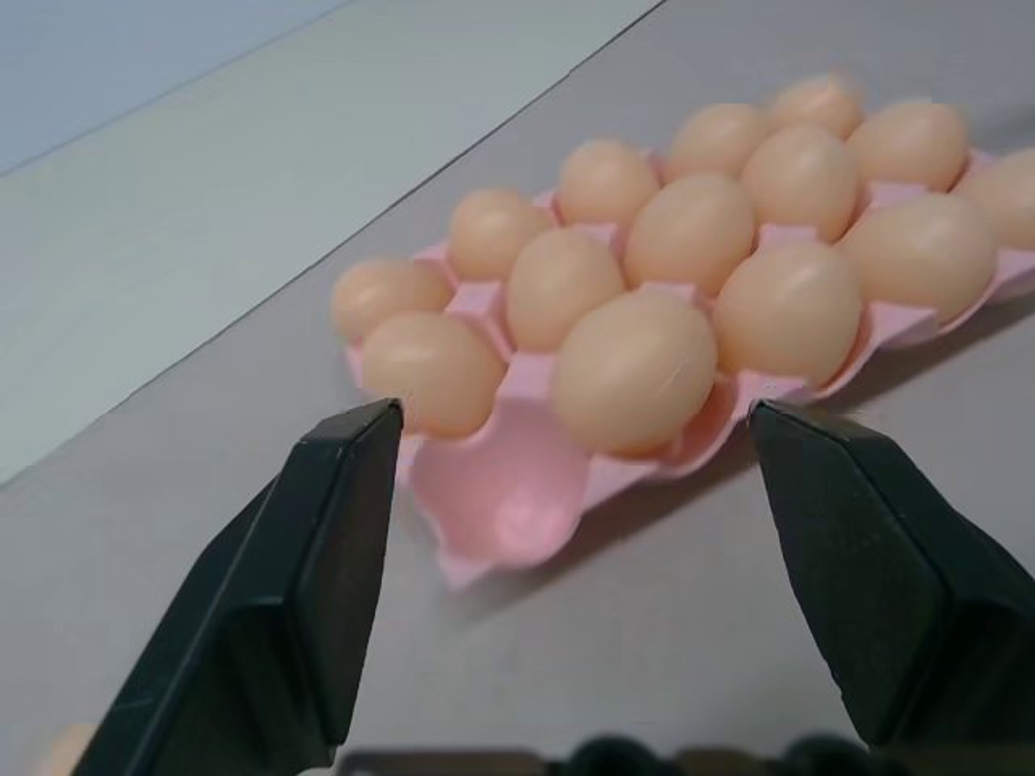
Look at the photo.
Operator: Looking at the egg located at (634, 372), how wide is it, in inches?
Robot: about 2in
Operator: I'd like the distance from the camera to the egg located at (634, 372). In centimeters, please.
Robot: about 16cm
